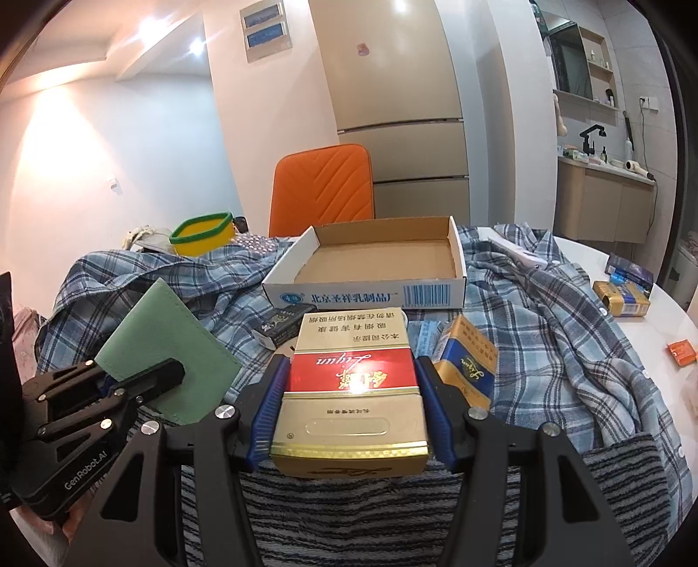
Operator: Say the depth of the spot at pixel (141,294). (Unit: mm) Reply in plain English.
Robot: From where the picture was taken, the spot at pixel (141,294) is about 286 millimetres away.
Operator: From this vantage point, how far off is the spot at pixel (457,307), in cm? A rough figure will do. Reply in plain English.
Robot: The estimated depth of the spot at pixel (457,307) from the camera is 27 centimetres.
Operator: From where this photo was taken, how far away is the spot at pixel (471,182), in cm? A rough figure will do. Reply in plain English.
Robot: The camera sees the spot at pixel (471,182) at a depth of 143 centimetres.
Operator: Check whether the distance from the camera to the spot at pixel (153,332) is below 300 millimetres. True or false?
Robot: True.
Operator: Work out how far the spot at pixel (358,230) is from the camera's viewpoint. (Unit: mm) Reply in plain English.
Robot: The estimated depth of the spot at pixel (358,230) from the camera is 445 millimetres.
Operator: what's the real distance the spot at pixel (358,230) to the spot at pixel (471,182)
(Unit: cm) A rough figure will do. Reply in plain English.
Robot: From the spot at pixel (358,230) to the spot at pixel (471,182) it is 136 centimetres.
